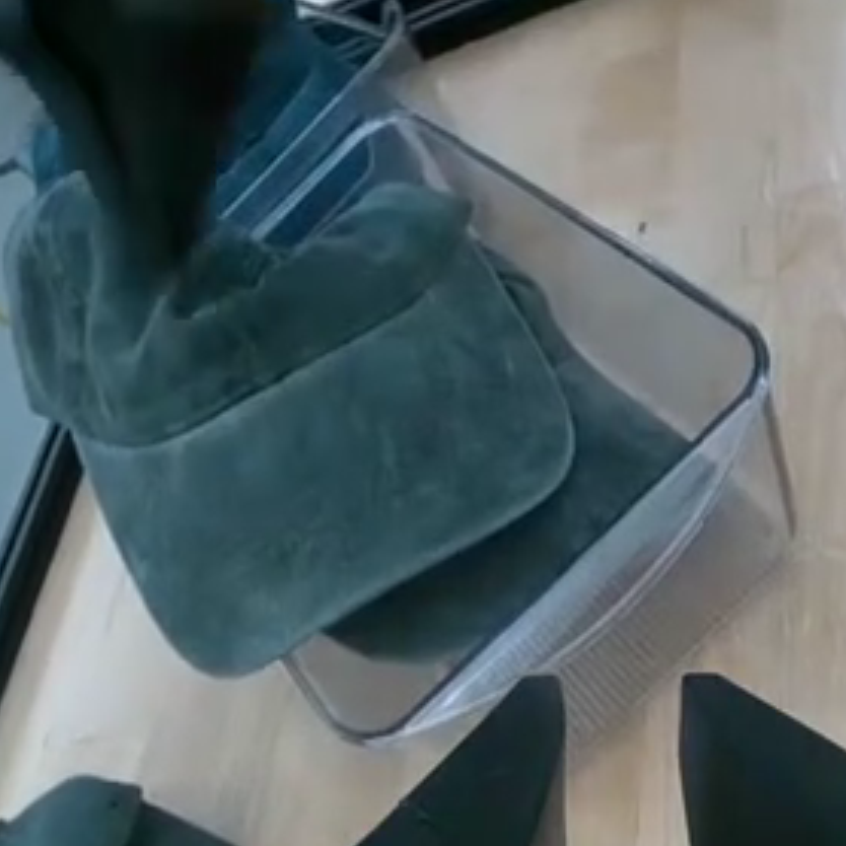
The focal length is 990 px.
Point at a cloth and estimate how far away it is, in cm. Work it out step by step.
Pixel: (308, 409)
Edge pixels: (86, 466), (476, 247)
Apparent size = √((476 − 86)² + (466 − 247)²) = 447 px
Physical size ≈ 12.7 cm
Depth = focal length × physical size / apparent size = 990 × 12.7 / 447 = 28.1 cm
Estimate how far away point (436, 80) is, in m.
0.583
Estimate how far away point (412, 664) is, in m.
0.283
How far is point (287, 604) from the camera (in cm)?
26.8
